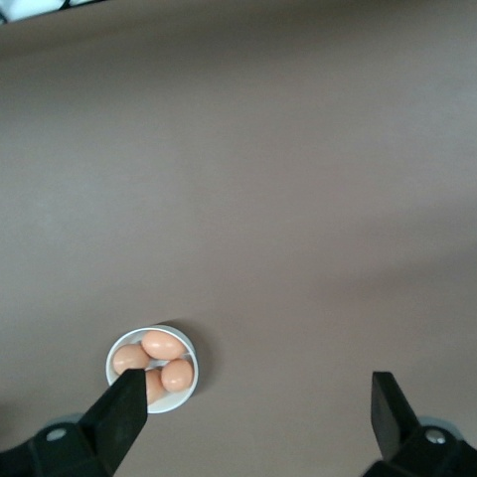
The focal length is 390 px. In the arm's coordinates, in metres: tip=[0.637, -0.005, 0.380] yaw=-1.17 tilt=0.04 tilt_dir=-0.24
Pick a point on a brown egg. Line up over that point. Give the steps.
Brown egg: pixel (160, 345)
Going straight down, the gripper lands at: (271, 259)
Offset right in the image ≈ -0.146 m
Offset up in the image ≈ -0.106 m
Image right, in the arm's axes = (cos(yaw), sin(yaw)) = (cos(-1.17), sin(-1.17)) = (0.390, -0.921)
Image up, in the arm's axes = (-sin(yaw), cos(yaw)) = (0.921, 0.390)
Move = offset right * image right + offset up * image up = -0.146 * (0.390, -0.921) + (-0.106) * (0.921, 0.390) = (-0.155, 0.093) m
New position = tip + move = (0.637, -0.005) + (-0.155, 0.093) = (0.482, 0.088) m
Distance to move = sqrt((-0.155)^2 + 0.093^2) = 0.181 m
Lined up before the move (within 0.02 m)? 0.181 >= 0.02, so no
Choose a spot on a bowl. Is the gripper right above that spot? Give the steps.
Bowl: pixel (169, 401)
Going straight down, the gripper lands at: (271, 259)
Offset right in the image ≈ -0.141 m
Offset up in the image ≈ -0.190 m
Image right, in the arm's axes = (cos(yaw), sin(yaw)) = (cos(-1.17), sin(-1.17)) = (0.390, -0.921)
Image up, in the arm's axes = (-sin(yaw), cos(yaw)) = (0.921, 0.390)
Move = offset right * image right + offset up * image up = -0.141 * (0.390, -0.921) + (-0.190) * (0.921, 0.390) = (-0.230, 0.056) m
New position = tip + move = (0.637, -0.005) + (-0.230, 0.056) = (0.407, 0.051) m
Distance to move = sqrt((-0.230)^2 + 0.056^2) = 0.237 m
Lined up (within 0.02 m)? 0.237 >= 0.02, so no
